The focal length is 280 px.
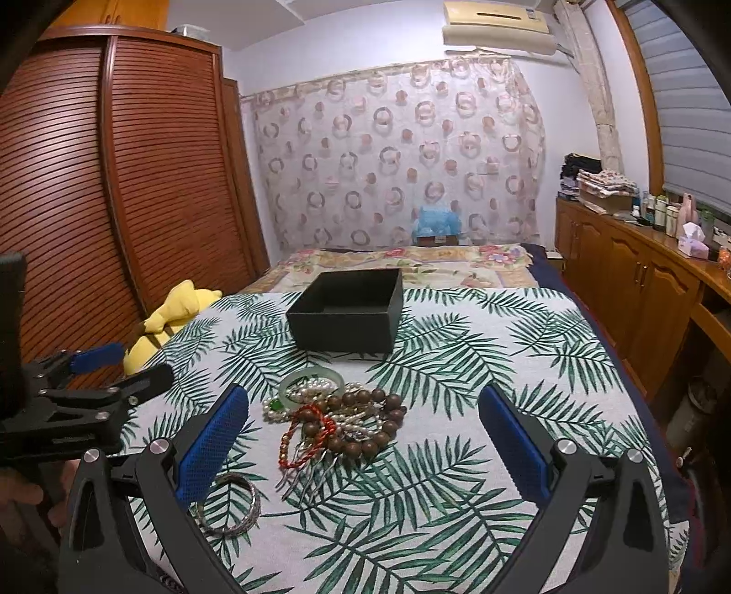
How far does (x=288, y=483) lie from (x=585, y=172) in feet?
6.587

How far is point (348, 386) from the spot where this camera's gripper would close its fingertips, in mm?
168

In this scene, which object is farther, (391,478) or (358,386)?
(358,386)

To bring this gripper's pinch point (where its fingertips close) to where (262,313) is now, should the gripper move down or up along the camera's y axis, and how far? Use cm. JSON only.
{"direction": "up", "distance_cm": 2.8}

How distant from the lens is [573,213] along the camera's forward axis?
1470 millimetres

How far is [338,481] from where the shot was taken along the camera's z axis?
195mm

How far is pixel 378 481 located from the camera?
19.1 centimetres

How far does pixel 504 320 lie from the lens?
35.0cm

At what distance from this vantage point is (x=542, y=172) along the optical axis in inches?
64.91

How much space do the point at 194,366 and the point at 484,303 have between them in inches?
17.49

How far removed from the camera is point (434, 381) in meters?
0.280

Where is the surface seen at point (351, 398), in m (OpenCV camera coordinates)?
(-0.012, 0.081, 0.246)

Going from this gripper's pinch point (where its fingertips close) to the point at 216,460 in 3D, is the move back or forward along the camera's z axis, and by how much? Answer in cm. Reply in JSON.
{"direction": "back", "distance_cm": 5.3}

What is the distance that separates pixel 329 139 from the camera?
191.4 cm

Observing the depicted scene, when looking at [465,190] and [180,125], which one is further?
[465,190]

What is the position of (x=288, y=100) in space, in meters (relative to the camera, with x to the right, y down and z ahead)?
(-0.621, -1.713, 1.788)

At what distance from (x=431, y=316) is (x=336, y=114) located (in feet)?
6.895

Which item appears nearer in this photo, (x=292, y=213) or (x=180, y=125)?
(x=180, y=125)

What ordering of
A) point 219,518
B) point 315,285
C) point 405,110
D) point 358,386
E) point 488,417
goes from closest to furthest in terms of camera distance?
point 488,417
point 219,518
point 358,386
point 315,285
point 405,110

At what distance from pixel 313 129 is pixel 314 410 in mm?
2280

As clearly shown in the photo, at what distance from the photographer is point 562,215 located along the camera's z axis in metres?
1.651

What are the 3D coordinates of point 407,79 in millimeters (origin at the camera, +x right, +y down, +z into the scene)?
(322, -1705, 1560)

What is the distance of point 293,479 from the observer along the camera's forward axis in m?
0.199

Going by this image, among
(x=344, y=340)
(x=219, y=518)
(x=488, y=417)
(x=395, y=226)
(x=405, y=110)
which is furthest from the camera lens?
(x=395, y=226)

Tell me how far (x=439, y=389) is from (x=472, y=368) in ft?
0.155

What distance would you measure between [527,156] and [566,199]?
0.432m

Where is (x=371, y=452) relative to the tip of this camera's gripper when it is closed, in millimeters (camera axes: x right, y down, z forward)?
(5, 80, 78)
